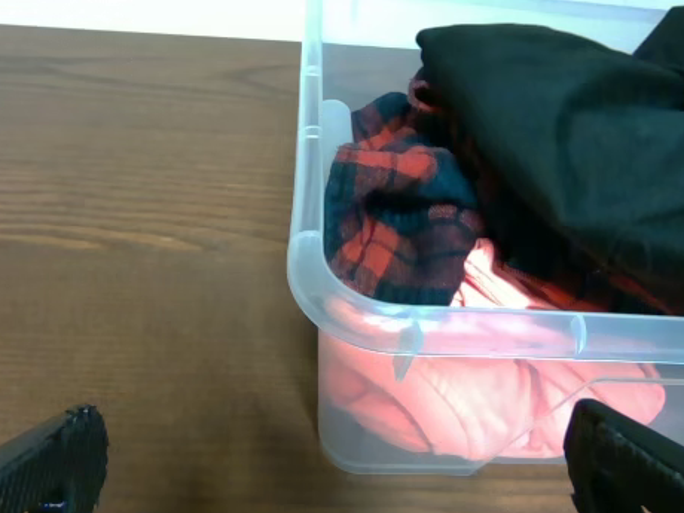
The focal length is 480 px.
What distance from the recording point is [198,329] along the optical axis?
0.884ft

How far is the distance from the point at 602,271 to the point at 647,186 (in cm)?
3.1

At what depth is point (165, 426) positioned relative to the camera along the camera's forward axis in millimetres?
229

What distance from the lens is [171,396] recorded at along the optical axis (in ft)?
0.785

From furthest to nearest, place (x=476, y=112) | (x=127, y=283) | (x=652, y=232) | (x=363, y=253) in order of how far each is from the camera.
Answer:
(x=127, y=283) > (x=363, y=253) > (x=476, y=112) > (x=652, y=232)

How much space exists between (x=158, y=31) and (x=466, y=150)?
1.576 feet

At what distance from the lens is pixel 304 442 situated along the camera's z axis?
0.232 meters

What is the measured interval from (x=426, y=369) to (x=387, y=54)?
9.72 inches

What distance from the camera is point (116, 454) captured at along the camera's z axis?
0.216m

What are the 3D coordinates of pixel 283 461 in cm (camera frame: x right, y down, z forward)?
(-2.8, 9.6, 22.4)

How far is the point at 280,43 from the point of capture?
0.556m

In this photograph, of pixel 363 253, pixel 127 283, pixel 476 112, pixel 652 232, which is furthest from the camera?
pixel 127 283

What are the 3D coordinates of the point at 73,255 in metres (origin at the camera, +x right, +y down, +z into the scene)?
(-0.169, -0.001, 0.297)

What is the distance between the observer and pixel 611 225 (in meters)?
0.146

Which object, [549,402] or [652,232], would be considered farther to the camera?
[549,402]

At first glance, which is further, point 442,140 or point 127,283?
point 127,283

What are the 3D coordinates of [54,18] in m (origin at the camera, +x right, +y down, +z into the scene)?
(-0.323, -0.267, 0.526)

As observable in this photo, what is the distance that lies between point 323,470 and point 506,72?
0.194 metres

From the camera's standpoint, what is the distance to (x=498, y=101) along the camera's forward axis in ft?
0.629

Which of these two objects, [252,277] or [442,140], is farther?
[252,277]

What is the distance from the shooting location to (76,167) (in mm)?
357

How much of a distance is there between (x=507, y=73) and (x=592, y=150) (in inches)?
2.08

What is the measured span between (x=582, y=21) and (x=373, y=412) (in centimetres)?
29.1
